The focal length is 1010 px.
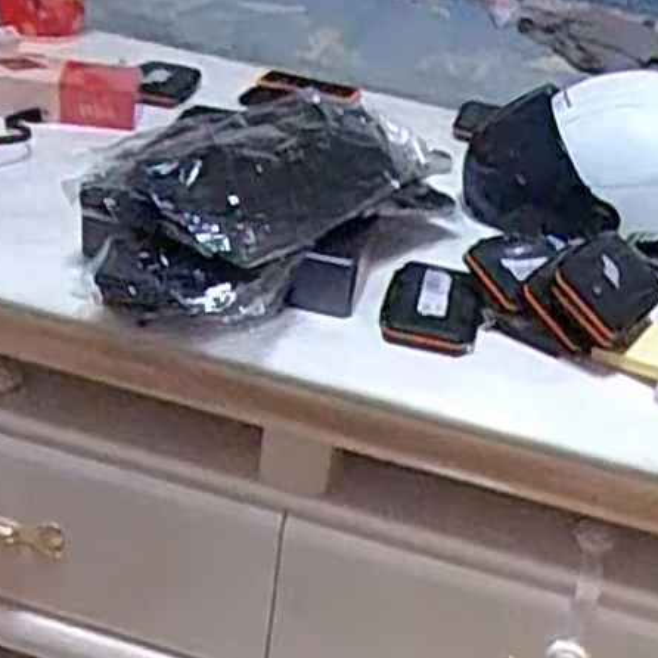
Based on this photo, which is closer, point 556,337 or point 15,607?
point 556,337

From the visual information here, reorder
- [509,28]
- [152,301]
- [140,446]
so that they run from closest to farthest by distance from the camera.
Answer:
[152,301] → [140,446] → [509,28]

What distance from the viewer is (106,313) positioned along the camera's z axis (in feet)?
2.602

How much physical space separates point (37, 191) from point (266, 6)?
122.1cm

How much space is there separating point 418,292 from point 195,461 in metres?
0.236

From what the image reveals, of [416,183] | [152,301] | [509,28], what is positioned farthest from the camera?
[509,28]

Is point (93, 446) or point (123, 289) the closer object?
point (123, 289)

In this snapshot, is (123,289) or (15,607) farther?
(15,607)

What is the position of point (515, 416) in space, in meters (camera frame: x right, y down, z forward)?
(0.141, 0.066, 0.755)

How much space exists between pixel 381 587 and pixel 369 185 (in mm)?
349

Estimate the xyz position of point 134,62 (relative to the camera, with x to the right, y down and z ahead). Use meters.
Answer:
(-0.247, -0.340, 1.325)

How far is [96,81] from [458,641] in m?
0.750

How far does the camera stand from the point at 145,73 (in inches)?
51.31

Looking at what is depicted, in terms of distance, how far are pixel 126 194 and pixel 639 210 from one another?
19.46 inches

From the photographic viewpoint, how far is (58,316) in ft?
2.671

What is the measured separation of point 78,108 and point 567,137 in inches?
21.09

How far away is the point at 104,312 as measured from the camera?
794 mm

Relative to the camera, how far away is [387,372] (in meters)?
0.779

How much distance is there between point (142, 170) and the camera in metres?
0.788

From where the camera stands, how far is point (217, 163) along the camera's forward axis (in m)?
0.795

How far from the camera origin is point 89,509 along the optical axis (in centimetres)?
92.7

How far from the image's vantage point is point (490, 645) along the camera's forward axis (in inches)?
34.11

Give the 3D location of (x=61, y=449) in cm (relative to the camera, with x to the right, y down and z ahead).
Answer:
(-23.5, 10.6, 89.3)
